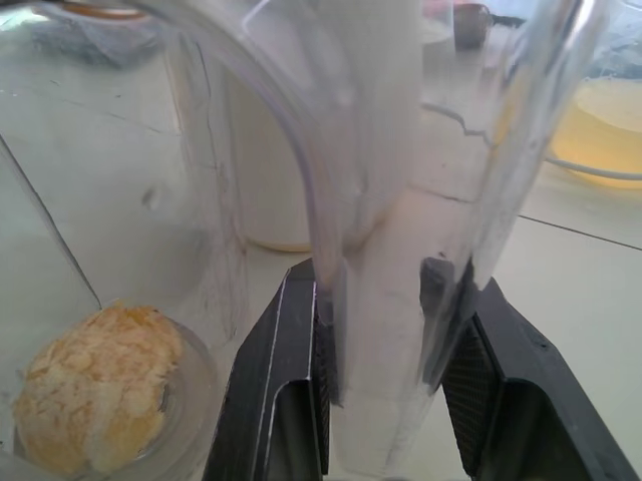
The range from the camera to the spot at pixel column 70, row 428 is 0.114 metres.
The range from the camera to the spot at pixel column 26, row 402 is 0.116 metres.
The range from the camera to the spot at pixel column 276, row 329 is 0.065 metres.
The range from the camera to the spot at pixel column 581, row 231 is 0.243 metres.
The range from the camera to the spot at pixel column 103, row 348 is 0.131 metres.
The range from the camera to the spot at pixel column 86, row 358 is 0.126 metres.
